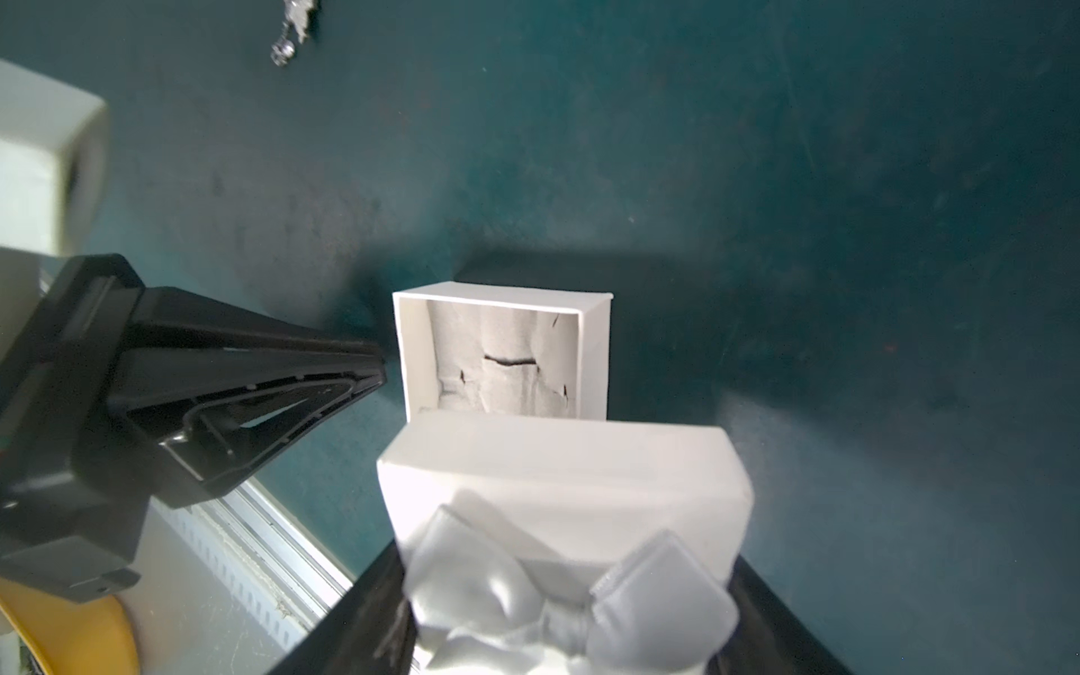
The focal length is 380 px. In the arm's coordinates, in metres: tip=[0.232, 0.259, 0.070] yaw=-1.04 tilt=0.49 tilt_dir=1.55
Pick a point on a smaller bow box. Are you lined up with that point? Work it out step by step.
Smaller bow box: at (583, 495)
Spot straight below the gripper: (552, 546)
Offset right in the picture ~ 0.014 m
Offset up in the picture ~ 0.029 m
Picture right, in the arm's axes = (cos(yaw), sin(yaw)) = (cos(-1.04), sin(-1.04)) = (0.506, -0.862)
Picture up, in the arm's axes = (-sin(yaw), cos(yaw)) = (0.862, 0.506)
Move = offset right * picture right + offset up * picture up = 0.014 * (0.506, -0.862) + 0.029 * (0.862, 0.506) = (0.032, 0.003) m
Target = tip + move = (0.232, 0.259) + (0.032, 0.003) = (0.264, 0.262) m
Length of the move = sqrt(0.032**2 + 0.003**2) = 0.032 m
Lined up (within 0.02 m)? 0.032 >= 0.02, so no
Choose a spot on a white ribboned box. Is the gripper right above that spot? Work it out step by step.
White ribboned box: at (444, 315)
Spot straight below the gripper: (552, 546)
Offset right in the picture ~ -0.071 m
Offset up in the picture ~ 0.042 m
Picture right, in the arm's axes = (cos(yaw), sin(yaw)) = (cos(-1.04), sin(-1.04)) = (0.506, -0.862)
Picture up, in the arm's axes = (-sin(yaw), cos(yaw)) = (0.862, 0.506)
Move = offset right * picture right + offset up * picture up = -0.071 * (0.506, -0.862) + 0.042 * (0.862, 0.506) = (0.000, 0.082) m
Target = tip + move = (0.232, 0.259) + (0.000, 0.082) = (0.232, 0.341) m
Length of the move = sqrt(0.000**2 + 0.082**2) = 0.082 m
Lined up (within 0.02 m)? 0.082 >= 0.02, so no
